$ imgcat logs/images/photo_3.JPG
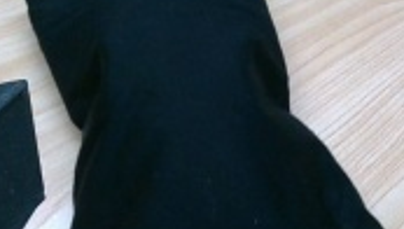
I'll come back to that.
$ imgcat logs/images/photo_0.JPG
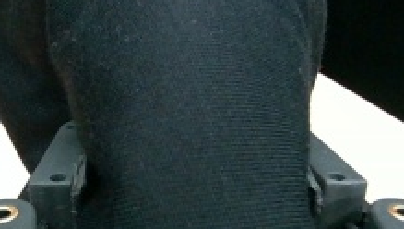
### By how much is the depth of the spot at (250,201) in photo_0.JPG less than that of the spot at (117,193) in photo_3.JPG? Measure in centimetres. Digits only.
12.3

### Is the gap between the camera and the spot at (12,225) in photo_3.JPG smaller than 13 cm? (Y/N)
Y

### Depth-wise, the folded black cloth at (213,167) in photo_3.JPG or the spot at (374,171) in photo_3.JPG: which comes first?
folded black cloth at (213,167) in photo_3.JPG

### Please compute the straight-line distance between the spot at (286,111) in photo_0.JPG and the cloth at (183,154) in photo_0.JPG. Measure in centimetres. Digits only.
2.4

